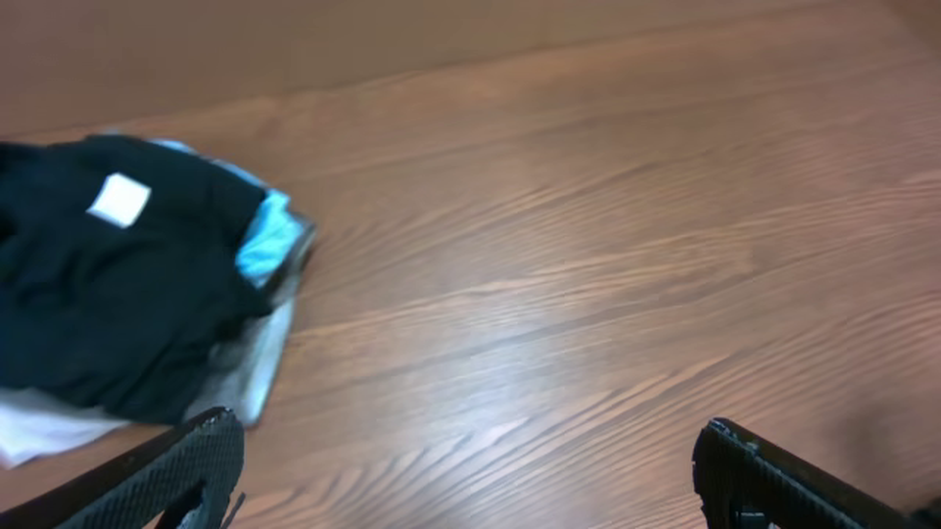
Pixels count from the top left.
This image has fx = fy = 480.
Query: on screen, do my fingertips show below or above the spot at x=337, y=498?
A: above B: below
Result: A: above
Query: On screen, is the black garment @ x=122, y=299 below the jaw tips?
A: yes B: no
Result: B: no
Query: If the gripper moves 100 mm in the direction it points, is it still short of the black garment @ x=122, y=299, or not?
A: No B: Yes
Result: B: Yes
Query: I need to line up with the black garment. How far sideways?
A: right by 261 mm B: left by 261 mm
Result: B: left by 261 mm
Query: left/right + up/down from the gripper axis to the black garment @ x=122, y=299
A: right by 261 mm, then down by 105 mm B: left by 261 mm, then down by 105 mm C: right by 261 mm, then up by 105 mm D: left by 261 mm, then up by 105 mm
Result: B: left by 261 mm, then down by 105 mm
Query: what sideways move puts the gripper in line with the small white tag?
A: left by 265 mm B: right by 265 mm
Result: A: left by 265 mm
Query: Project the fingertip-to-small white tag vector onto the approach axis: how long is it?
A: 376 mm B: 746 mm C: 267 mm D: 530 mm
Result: C: 267 mm
